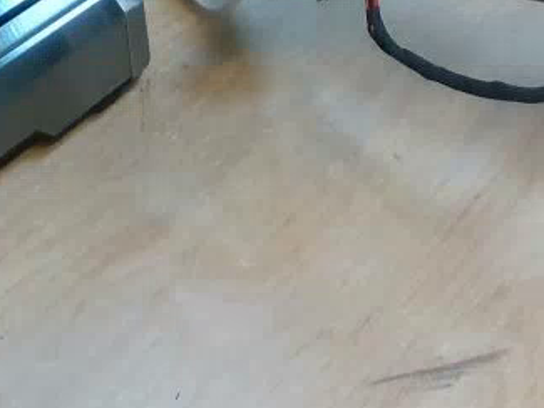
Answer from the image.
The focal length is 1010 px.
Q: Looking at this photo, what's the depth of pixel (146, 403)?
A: 389 mm.
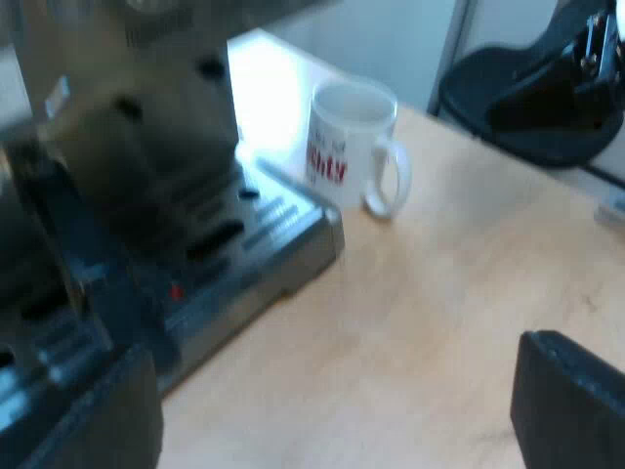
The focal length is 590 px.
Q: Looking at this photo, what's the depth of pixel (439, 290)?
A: 523 mm.
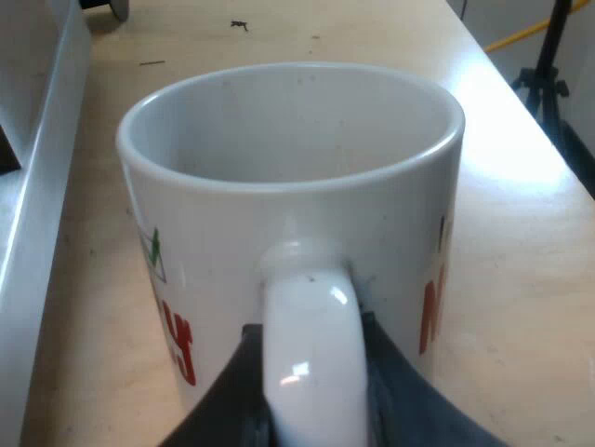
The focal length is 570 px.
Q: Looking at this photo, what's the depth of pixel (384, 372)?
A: 87 mm.
